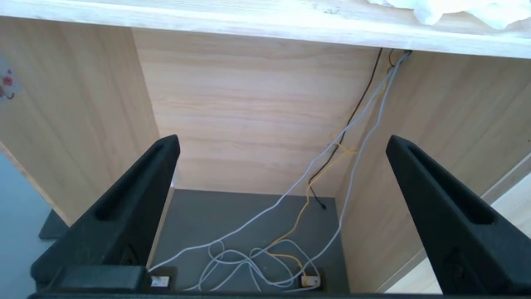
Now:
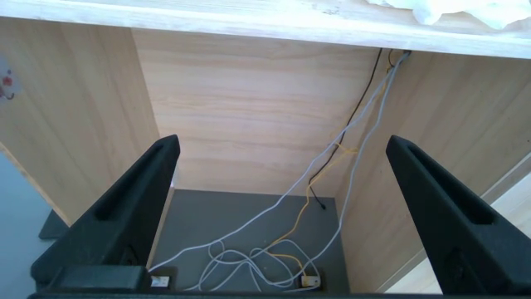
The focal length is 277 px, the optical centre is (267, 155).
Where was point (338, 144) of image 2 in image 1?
[338, 144]
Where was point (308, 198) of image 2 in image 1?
[308, 198]
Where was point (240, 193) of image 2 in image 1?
[240, 192]
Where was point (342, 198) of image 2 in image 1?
[342, 198]
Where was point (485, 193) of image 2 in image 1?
[486, 193]
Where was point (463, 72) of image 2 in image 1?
[463, 72]
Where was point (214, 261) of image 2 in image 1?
[214, 261]
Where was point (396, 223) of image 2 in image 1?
[396, 223]
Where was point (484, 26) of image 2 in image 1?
[485, 26]
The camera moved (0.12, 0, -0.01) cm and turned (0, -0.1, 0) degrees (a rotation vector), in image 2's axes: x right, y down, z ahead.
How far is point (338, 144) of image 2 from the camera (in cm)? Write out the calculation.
Match in image 1: (338, 144)
Lens distortion: small
Without the rotation = (338, 144) rotated by (0, 0.1, 0) degrees = (339, 144)
Shift in x = 339 − 338 = 1 px, too small to triangulate
Estimated depth ≈ 102.4 cm
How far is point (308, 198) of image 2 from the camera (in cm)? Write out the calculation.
Match in image 1: (308, 198)
Lens distortion: small
Without the rotation = (308, 198) rotated by (0, 0.1, 0) degrees = (308, 198)
Shift in x = 308 − 308 = 0 px, too small to triangulate
Estimated depth ≈ 124.4 cm
